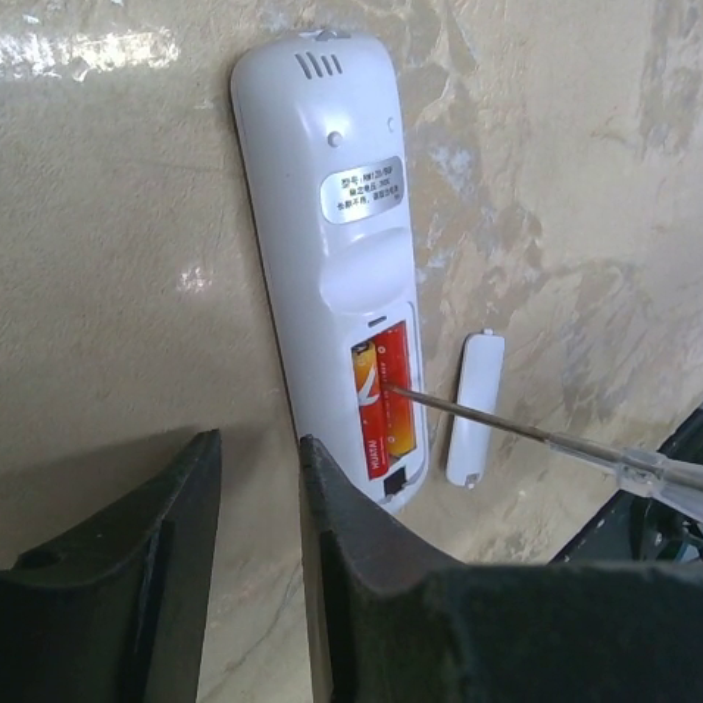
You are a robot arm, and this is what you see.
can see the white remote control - Y
